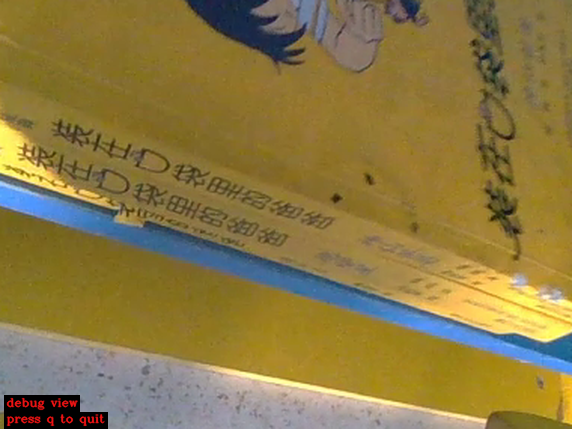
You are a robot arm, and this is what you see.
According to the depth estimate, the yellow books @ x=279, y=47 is 13 cm from the camera.
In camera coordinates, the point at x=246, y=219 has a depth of 13 cm.
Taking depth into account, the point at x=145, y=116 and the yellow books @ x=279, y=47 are 4 cm apart.
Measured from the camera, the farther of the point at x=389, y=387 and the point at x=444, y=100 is the point at x=389, y=387.
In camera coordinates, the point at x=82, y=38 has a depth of 10 cm.
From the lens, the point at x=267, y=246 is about 15 cm away.
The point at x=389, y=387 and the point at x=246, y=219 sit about 25 cm from each other.
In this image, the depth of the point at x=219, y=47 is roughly 12 cm.
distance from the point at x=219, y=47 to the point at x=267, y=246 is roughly 5 cm
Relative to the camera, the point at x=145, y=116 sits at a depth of 10 cm.
